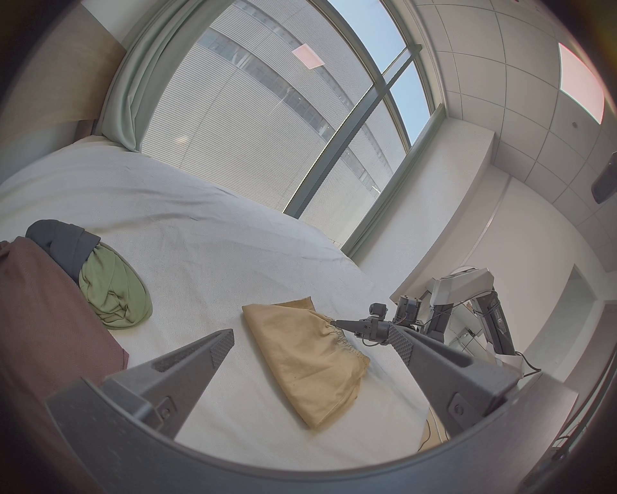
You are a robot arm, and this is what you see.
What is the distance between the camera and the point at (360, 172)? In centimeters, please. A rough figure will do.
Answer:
165 cm.
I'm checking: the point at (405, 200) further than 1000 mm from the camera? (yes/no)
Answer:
Yes.
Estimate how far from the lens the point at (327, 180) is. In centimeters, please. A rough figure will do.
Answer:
151 cm.
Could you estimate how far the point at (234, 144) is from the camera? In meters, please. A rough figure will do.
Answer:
0.97 m.
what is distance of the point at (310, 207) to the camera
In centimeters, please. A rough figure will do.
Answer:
160 cm.
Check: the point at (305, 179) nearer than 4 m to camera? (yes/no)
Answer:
Yes.
